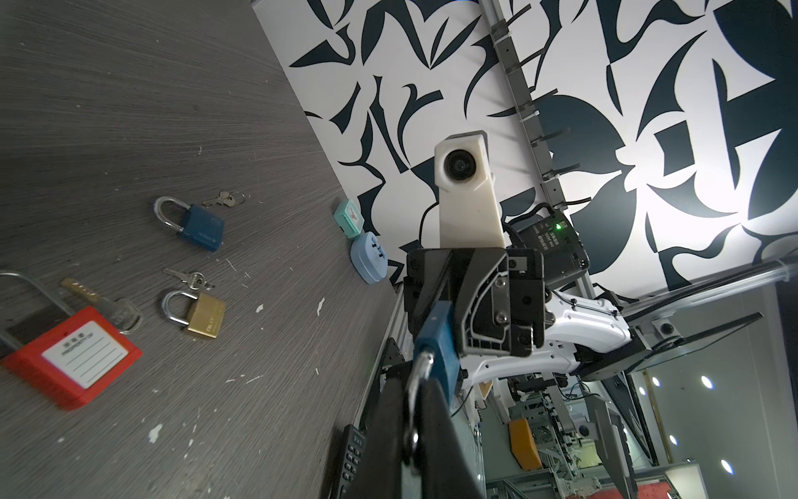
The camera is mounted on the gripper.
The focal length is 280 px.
Which side of the brass padlock at [206, 312], left or right in the camera view, faces away from the red plastic padlock at [84, 371]? Answer: right
If the arm drove the camera straight at either of the blue padlock at [200, 229] or the red plastic padlock at [84, 371] at the same speed, which would leave more time to stop before impact? Answer: the blue padlock
Suppose someone stood far beyond both objects, looking straight back toward the camera. Which would be nearer to them, the brass padlock at [206, 312] or the red plastic padlock at [84, 371]? Answer: the brass padlock
Suppose a toss meant for the red plastic padlock at [84, 371] hit the brass padlock at [206, 312] instead. Did it go wide to the left or right of the target, as seen by the camera? Answer: right
